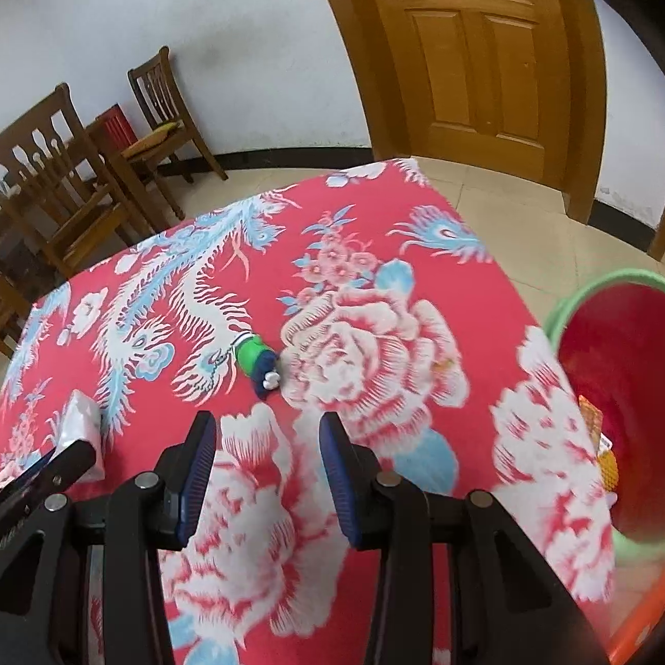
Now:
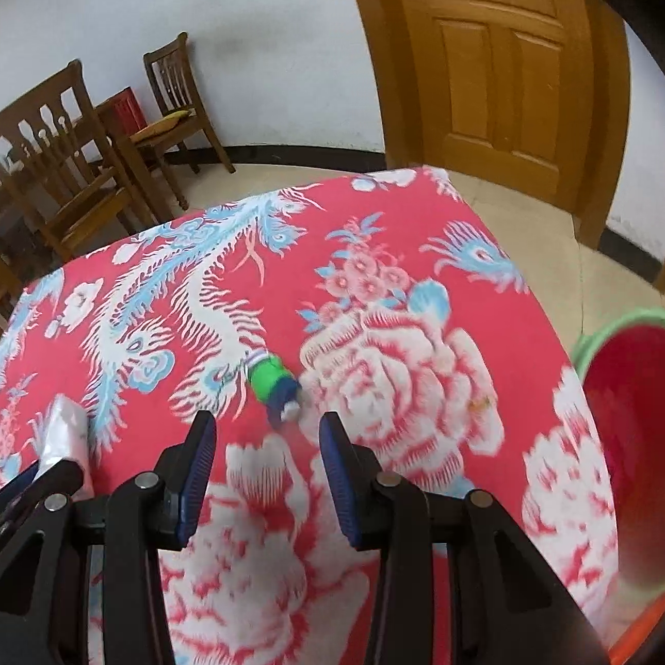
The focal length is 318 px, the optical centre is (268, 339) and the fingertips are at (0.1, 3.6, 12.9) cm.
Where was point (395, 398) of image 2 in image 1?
[365, 364]
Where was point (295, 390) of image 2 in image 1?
[273, 361]
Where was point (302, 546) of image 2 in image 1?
[288, 498]
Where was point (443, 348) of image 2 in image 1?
[408, 317]
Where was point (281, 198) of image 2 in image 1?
[262, 201]
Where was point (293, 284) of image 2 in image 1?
[274, 275]
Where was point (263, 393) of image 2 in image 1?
[248, 367]
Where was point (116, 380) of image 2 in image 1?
[124, 374]
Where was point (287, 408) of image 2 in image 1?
[268, 377]
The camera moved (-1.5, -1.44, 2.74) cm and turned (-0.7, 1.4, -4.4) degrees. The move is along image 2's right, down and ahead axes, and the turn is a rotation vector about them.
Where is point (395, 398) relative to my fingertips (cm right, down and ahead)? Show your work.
Match in image 1: (365, 364)
Lens distortion: too large to triangulate
Depth by eye: about 15.3 cm
Right of the camera: about 6.6 cm
Down from the camera: about 3.1 cm
Offset = (right, down, depth) - fingertips = (6.6, 3.1, 15.3) - (0.1, 3.6, 12.9) = (6.5, -0.5, 2.4) cm
Between the fingers? no
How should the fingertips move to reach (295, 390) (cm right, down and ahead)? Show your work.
Match in image 1: (273, 361)
Lens distortion: small
Without the rotation = (273, 361) rotated by (0.7, -1.4, 4.4) degrees = (264, 357)
Disparity in y = 357 - 390 = -33 px
Pixels from centre = 357 - 339 = 18 px
Depth = (focal length * move down - pixels from centre * move ahead) / disparity = (318 * (-1.44) - 18 * 2.74) / (-33) = (-457.92 - 49.32) / (-33) = -507.24 / (-33) = 15.4 cm
Right of the camera = (x - centre x) * depth / focal length = (295 - 268) * 15.4 / 318 = 1.3 cm
Down from the camera = (y - centre y) * depth / focal length = (390 - 339) * 15.4 / 318 = 2.5 cm
Offset = (right, down, depth) - fingertips = (1.3, 2.5, 15.4) - (0.1, 3.6, 12.9) = (1.2, -1.1, 2.5) cm
Between the fingers? no
